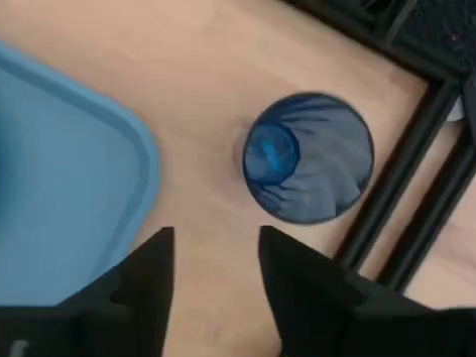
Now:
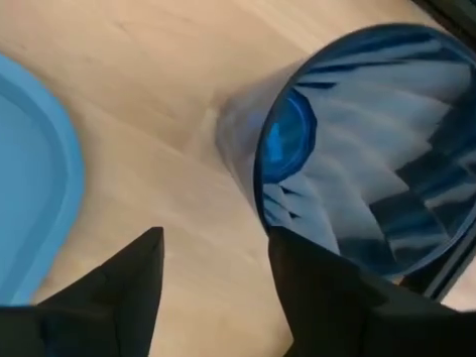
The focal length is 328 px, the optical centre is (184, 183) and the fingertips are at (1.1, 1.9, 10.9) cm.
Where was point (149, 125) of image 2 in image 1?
[198, 138]
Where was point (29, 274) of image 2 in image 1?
[121, 242]
